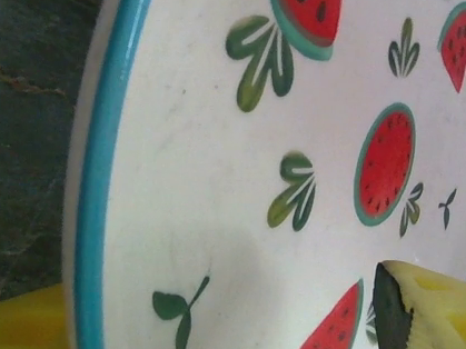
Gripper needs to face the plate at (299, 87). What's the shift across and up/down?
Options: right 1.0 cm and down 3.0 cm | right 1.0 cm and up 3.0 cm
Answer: right 1.0 cm and up 3.0 cm
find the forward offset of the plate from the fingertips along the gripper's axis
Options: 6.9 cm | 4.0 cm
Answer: 4.0 cm
